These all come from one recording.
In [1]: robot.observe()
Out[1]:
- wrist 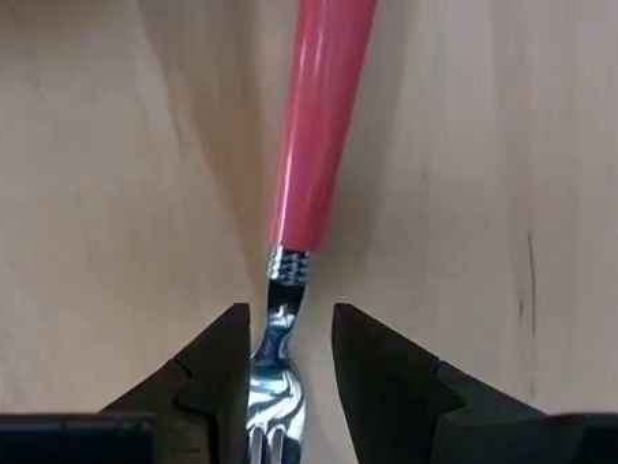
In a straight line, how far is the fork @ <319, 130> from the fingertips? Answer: 0.047 meters.
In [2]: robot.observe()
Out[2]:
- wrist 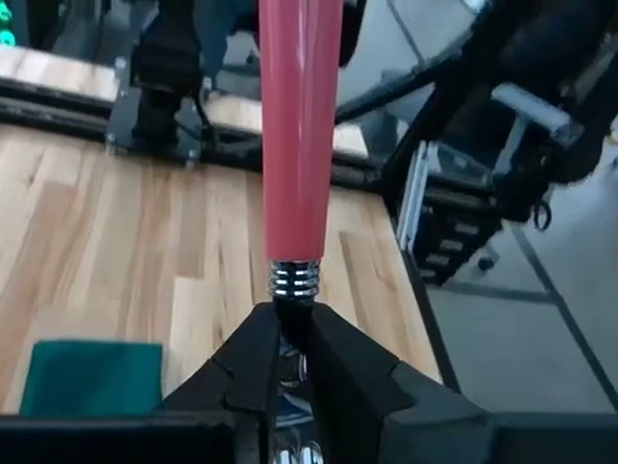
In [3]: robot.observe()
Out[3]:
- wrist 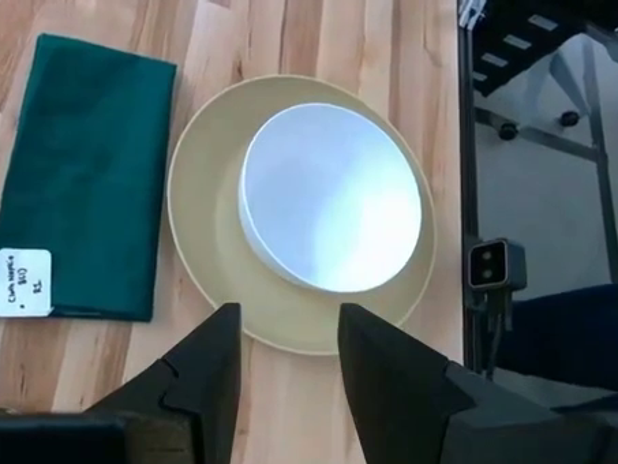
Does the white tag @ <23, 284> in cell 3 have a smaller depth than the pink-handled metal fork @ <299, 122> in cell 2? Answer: No.
